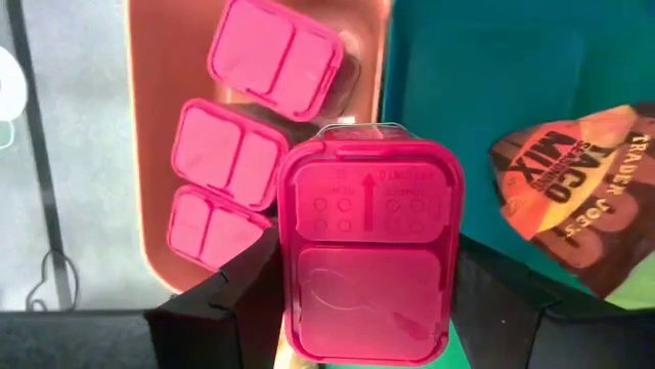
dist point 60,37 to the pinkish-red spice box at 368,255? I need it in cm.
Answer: 163.3 cm
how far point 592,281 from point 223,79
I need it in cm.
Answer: 18.8 cm
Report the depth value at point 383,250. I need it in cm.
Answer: 8.6 cm
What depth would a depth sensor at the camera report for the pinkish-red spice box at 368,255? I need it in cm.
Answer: 8.6 cm
